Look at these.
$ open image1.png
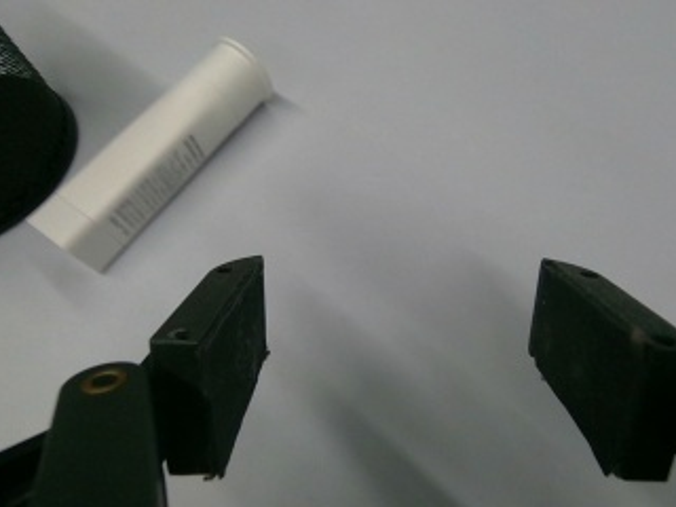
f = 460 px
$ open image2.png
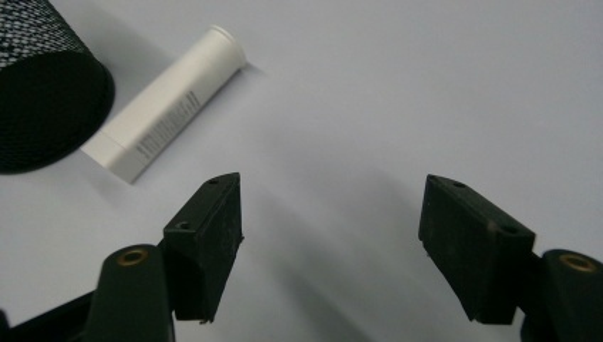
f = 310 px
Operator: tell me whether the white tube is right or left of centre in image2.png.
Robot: left
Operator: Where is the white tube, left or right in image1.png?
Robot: left
